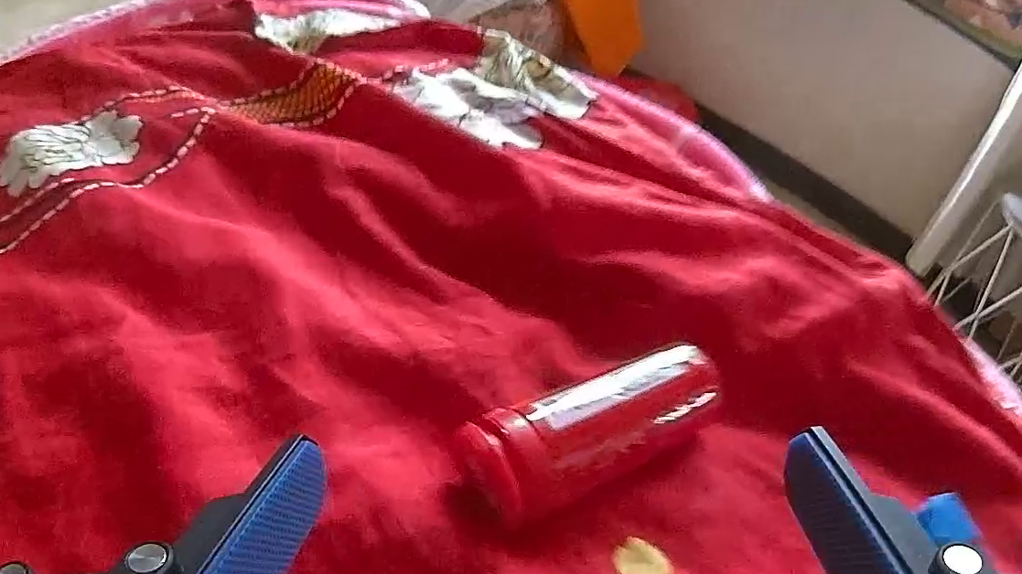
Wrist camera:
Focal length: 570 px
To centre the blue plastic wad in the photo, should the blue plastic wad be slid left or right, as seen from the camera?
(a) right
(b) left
b

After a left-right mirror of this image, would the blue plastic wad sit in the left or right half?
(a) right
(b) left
b

